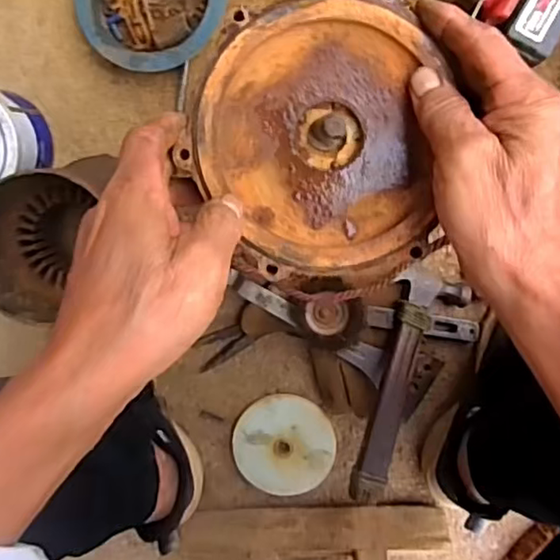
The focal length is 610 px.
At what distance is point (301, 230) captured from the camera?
338mm

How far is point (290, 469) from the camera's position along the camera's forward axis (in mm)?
698

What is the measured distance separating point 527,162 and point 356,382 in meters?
0.440

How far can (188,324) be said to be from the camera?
0.254 metres

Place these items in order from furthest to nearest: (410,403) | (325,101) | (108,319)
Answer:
1. (410,403)
2. (325,101)
3. (108,319)

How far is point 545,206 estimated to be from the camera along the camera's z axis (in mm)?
273

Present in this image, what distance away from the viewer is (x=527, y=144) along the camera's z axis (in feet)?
0.891

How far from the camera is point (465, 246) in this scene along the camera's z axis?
283mm

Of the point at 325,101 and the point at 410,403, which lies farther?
the point at 410,403

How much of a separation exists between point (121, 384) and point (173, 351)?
0.025 m

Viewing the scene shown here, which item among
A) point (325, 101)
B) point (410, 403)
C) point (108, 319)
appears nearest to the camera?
point (108, 319)

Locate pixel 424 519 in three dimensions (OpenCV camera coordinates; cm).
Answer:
(15.4, 25.4, 69.7)

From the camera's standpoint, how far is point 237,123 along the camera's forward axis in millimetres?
327

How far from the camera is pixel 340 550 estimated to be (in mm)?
694

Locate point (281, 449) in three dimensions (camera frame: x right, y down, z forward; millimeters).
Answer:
(0, 182, 693)

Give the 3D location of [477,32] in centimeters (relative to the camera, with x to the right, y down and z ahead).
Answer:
(9.5, -12.1, 29.1)

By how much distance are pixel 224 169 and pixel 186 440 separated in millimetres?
451

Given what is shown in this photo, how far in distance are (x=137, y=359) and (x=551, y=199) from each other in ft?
0.627

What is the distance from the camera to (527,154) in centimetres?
26.9

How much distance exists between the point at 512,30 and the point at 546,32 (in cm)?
3.0

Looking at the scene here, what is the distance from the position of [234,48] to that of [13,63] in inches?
15.99
